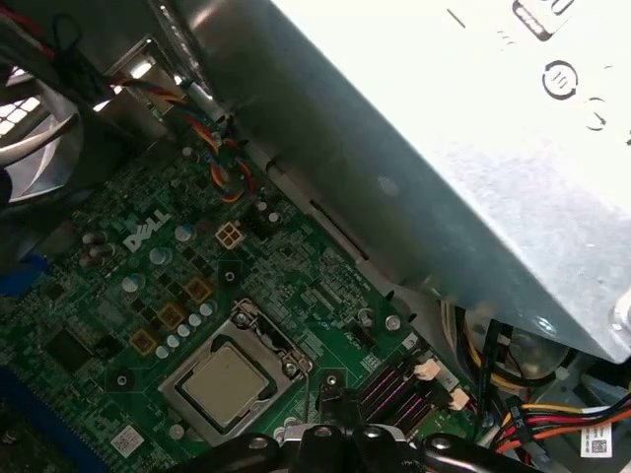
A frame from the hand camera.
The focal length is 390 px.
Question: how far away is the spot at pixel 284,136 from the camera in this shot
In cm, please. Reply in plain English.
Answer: Depth: 14.0 cm.

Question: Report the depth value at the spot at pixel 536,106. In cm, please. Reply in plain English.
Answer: Approximately 6.4 cm.

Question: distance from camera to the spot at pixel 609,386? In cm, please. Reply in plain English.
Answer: Somewhere near 19.8 cm.

